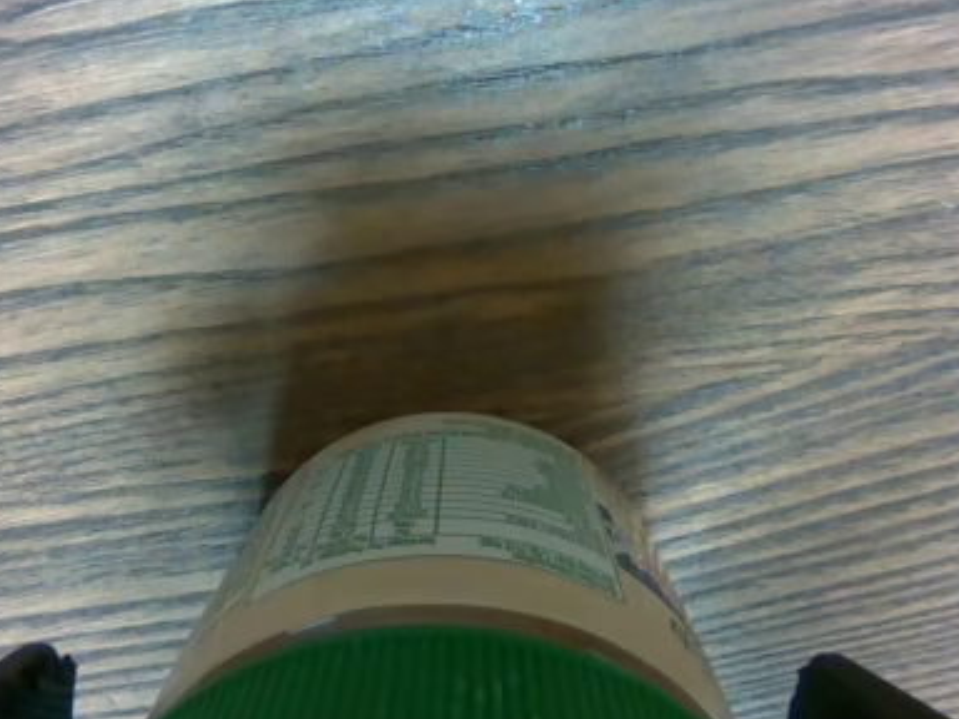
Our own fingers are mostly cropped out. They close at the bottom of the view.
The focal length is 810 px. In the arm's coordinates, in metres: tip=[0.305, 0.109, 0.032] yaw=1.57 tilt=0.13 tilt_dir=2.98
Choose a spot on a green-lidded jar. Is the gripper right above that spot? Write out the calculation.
Green-lidded jar: pixel (443, 562)
Going straight down, the gripper lands at: (449, 535)
Error right in the image ≈ -0.001 m
Error up in the image ≈ 0.023 m (measured parallel to the ground, though from here the point appears below the landing spot)
Image right, in the arm's axes = (cos(yaw), sin(yaw)) = (cos(1.57), sin(1.57)) = (0.001, 1.000)
Image up, in the arm's axes = (-sin(yaw), cos(yaw)) = (-1.000, 0.001)
Move = error right · image right + error up · image up = -0.001 · (0.001, 1.000) + 0.023 · (-1.000, 0.001) = (-0.023, -0.001) m
Target = tip + move = (0.305, 0.109) + (-0.023, -0.001) = (0.282, 0.108) m
Distance to move = √((-0.023)² + (-0.001)²) = 0.023 m
Lined up (within 0.02 m)? 0.023 ≥ 0.02, so no
